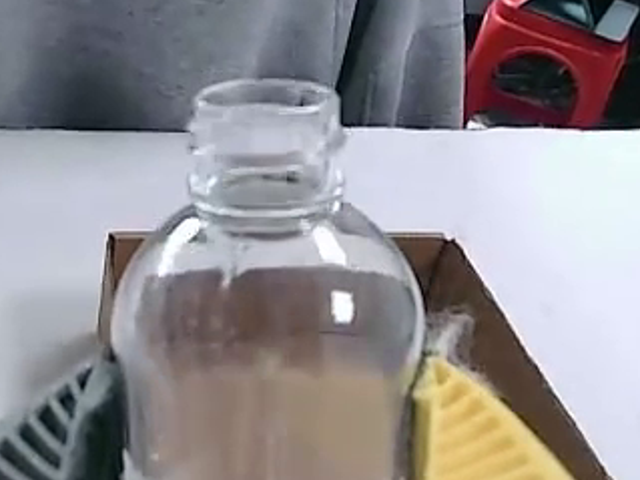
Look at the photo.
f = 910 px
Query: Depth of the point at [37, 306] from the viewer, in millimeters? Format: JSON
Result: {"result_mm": 364}
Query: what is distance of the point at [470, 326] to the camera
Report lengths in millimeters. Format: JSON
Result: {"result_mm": 351}
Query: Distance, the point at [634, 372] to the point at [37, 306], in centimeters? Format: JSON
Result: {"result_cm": 25.2}
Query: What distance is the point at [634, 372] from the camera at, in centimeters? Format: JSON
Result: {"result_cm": 41.1}
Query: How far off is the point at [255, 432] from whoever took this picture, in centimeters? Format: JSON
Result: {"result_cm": 11.3}
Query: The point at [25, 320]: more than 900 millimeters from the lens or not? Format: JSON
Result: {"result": false}
